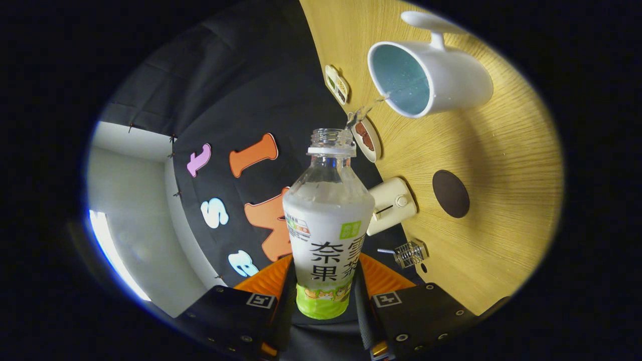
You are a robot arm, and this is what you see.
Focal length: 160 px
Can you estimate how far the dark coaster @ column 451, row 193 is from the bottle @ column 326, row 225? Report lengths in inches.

About 11 in.

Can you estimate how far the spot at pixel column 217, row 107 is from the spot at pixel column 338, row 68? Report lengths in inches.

About 38 in.

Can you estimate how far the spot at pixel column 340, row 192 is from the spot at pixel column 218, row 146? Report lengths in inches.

About 41 in.

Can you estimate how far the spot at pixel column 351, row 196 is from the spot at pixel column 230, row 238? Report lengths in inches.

About 40 in.

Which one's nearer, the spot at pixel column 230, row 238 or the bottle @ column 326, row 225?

The bottle @ column 326, row 225 is nearer the lens.

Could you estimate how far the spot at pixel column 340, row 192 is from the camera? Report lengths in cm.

Approximately 9 cm.

